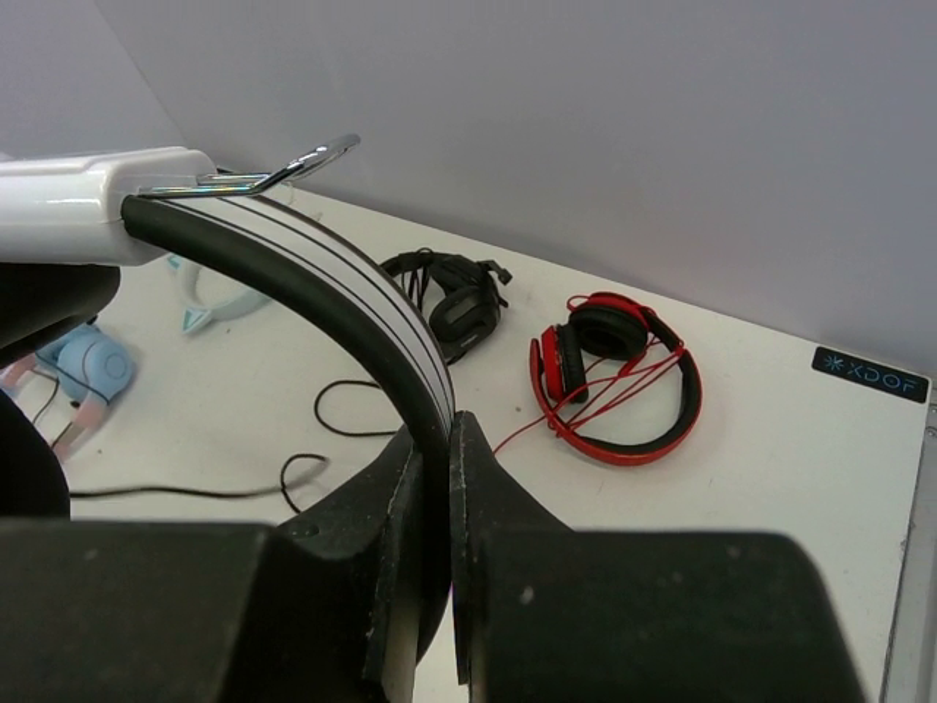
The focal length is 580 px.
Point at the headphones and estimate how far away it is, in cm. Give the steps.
Location: (609, 325)
Endpoints: (558, 325), (677, 444)
Size in pixels = sqrt((677 - 558)^2 + (444 - 325)^2) = 168 px
True size ≈ 17.0 cm
Depth = focal length * true size / size in pixels = 580 * 17.0 / 168 = 58.7 cm
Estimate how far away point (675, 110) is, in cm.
52.0
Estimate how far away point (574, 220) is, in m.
0.698
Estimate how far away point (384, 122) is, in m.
0.727
